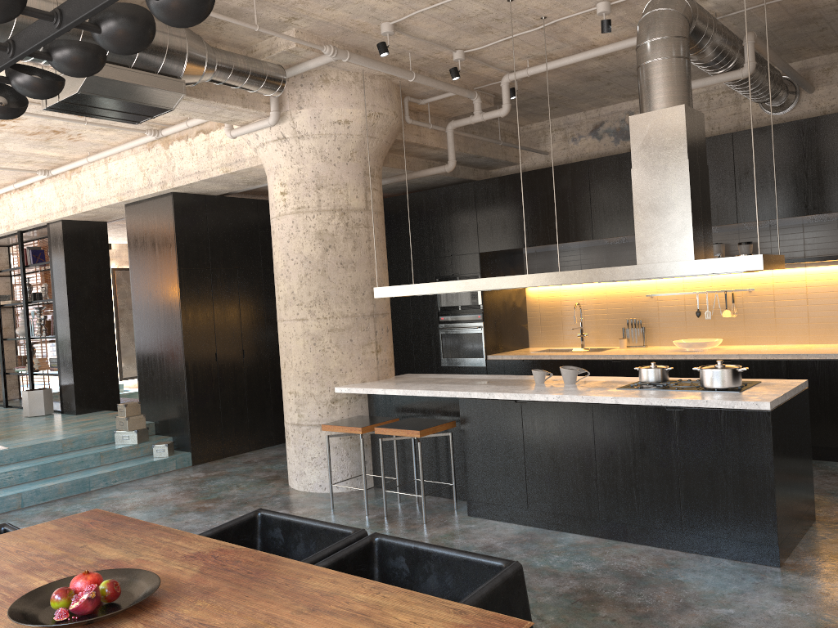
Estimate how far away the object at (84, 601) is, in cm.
221.8
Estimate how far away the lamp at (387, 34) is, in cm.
557.4
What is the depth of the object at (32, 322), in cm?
1114.9
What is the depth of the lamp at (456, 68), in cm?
629.8
